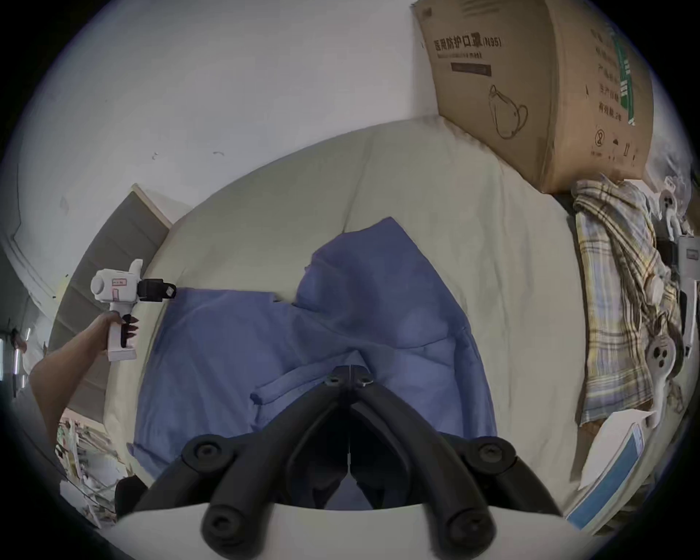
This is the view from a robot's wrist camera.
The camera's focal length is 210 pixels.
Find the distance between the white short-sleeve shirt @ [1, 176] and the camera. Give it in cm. No white short-sleeve shirt in this image.
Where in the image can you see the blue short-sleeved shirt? [302, 340]
